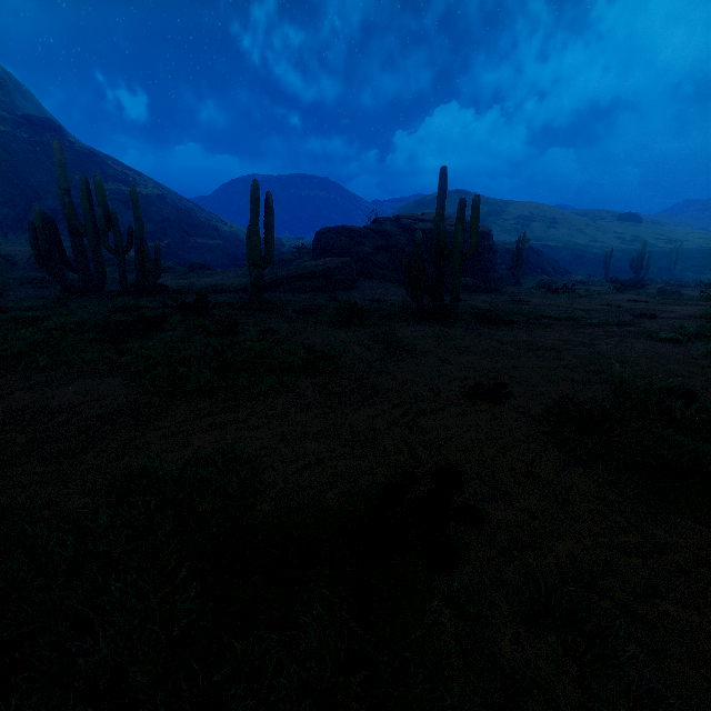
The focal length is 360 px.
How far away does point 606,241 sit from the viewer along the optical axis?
62.8m

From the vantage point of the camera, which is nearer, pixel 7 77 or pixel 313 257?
pixel 313 257

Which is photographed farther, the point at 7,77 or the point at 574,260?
the point at 7,77

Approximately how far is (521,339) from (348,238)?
1823 centimetres

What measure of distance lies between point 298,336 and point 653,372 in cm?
585

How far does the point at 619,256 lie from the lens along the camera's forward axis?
54.8 meters

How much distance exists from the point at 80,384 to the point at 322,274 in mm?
13392

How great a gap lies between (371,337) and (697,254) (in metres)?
70.5

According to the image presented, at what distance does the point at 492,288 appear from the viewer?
17.6m

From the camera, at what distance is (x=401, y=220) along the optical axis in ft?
79.5

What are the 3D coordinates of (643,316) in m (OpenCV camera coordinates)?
(8.49, -1.16, 10.47)

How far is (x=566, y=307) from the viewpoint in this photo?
12164 millimetres

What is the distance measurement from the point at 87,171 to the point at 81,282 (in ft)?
140

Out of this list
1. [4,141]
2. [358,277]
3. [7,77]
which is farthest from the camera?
[7,77]

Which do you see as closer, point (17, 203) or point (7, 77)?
point (17, 203)

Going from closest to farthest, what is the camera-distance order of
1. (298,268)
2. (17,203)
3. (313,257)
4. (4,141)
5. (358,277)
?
(298,268) → (358,277) → (313,257) → (17,203) → (4,141)

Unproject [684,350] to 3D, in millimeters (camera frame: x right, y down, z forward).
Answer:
(5976, -91, 6449)

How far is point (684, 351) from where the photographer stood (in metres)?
6.38

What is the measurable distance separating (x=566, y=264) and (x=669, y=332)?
2245 inches

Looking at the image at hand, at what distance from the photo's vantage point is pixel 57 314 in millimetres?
8492

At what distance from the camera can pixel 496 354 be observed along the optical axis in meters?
5.89

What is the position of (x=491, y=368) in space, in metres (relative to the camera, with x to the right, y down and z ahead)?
(1.94, 0.18, 5.07)

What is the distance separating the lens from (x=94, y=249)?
553 inches
